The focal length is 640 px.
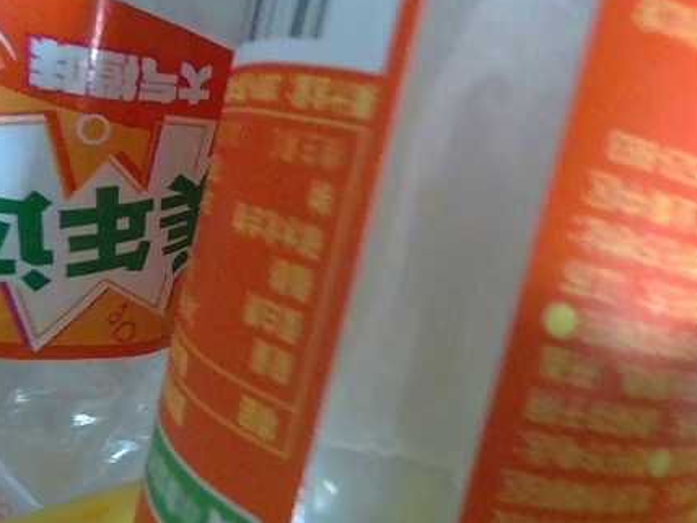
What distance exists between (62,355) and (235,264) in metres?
0.031

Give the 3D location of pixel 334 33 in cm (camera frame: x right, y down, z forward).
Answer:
(-0.1, -1.8, 5.2)

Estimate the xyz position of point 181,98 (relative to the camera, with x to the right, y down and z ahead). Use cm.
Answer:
(-1.8, -1.8, 7.2)

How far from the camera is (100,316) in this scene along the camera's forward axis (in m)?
0.076

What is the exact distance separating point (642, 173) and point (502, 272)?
0.044 feet

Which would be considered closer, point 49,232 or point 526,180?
point 526,180

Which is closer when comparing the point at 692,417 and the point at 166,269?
the point at 692,417

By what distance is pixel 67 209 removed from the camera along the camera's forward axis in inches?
2.72

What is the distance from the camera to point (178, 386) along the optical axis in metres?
0.062

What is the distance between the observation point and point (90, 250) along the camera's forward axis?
0.237 feet

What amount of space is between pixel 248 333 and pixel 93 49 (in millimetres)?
32

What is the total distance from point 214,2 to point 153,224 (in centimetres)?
6.0

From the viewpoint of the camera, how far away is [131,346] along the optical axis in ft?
0.264

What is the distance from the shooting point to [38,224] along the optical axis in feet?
0.225

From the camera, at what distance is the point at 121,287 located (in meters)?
0.076

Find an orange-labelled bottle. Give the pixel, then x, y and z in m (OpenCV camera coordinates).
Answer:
(686, 285), at (0.027, 0.002, 0.050)

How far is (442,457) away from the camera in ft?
0.164
